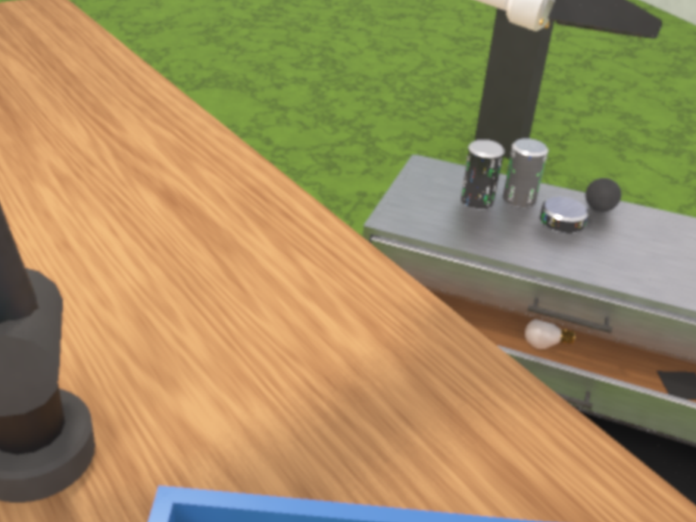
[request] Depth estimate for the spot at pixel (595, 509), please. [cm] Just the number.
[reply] 66.7
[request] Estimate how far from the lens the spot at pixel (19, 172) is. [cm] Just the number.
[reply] 103.3
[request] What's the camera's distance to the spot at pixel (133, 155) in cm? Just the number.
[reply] 109.0
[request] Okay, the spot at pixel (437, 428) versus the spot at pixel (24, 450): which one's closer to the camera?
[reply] spot at pixel (24, 450)
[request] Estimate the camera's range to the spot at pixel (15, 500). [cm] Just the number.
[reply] 62.1
